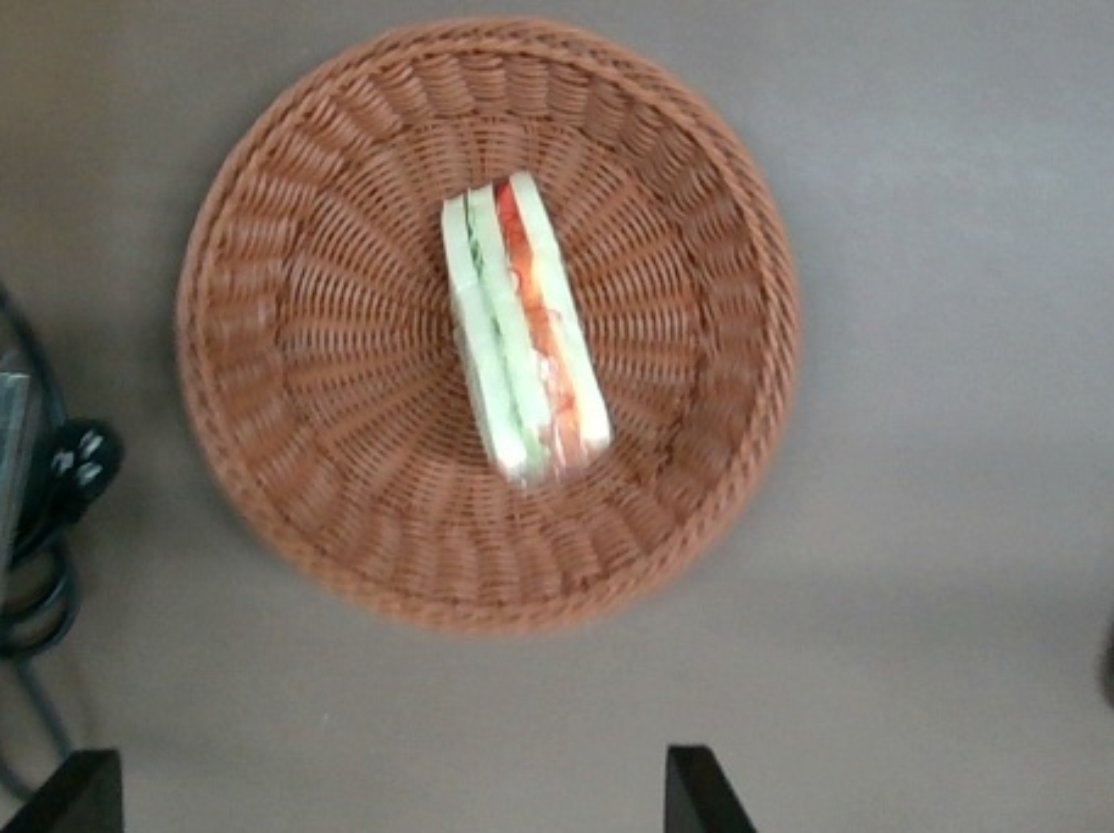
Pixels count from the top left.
[INFO] shallower of the basket @ (301, 347) and the sandwich @ (527, 332): sandwich
[INFO] estimated width of the basket @ (301, 347) (millimeters): 293
[INFO] 3D dist the sandwich @ (527, 332) to the basket @ (301, 347) (millimeters): 139
